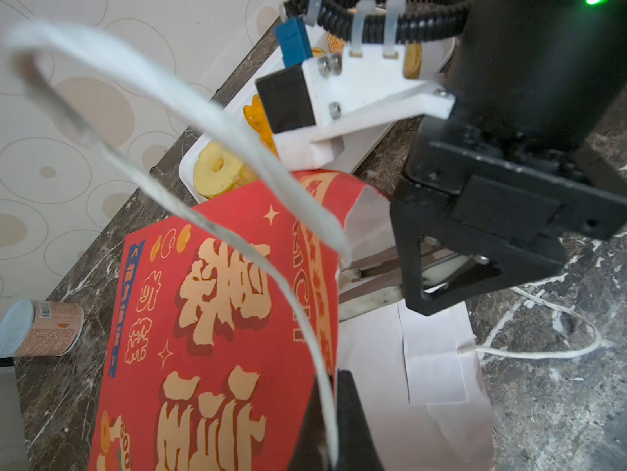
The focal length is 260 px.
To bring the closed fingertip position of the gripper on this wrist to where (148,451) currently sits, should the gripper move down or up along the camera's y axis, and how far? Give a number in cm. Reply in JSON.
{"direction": "down", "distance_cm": 5.2}

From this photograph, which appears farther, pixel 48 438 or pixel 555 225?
pixel 48 438

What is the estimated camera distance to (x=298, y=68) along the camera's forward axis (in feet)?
0.384

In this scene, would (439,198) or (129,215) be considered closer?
(439,198)

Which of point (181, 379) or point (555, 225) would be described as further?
point (181, 379)

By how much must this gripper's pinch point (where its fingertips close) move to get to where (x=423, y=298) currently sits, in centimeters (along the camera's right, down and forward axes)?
(5.5, -1.8, 4.9)

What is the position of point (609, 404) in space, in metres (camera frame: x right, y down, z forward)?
(0.217, 0.116, 0.176)

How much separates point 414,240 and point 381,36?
0.082 metres

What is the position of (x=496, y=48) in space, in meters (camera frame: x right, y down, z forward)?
(0.059, -0.057, 0.081)

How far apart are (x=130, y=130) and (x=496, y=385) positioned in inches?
24.58

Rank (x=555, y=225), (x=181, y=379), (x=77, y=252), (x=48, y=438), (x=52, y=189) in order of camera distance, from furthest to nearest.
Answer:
1. (x=77, y=252)
2. (x=52, y=189)
3. (x=48, y=438)
4. (x=181, y=379)
5. (x=555, y=225)

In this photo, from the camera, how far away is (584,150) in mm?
89

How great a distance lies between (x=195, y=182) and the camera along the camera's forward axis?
14.52 inches

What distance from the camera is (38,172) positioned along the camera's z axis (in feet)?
1.464

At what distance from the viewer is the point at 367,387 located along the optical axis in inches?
8.62

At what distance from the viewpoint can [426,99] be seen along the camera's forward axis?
0.094 meters

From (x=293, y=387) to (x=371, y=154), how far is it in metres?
0.277

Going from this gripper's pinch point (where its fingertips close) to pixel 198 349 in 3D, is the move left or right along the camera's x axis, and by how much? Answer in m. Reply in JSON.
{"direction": "left", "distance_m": 0.069}

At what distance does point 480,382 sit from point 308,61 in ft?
0.830

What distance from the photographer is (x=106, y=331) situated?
1.377 ft

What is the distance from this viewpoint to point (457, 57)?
0.098 metres

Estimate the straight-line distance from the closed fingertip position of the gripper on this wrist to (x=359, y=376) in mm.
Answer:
145

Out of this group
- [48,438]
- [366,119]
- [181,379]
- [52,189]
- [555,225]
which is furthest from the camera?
[52,189]

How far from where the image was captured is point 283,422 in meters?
0.106

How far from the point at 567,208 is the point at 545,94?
34 millimetres

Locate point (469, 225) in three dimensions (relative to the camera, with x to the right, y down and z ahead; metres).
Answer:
(0.057, -0.003, 0.092)

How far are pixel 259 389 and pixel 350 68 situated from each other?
0.462 feet
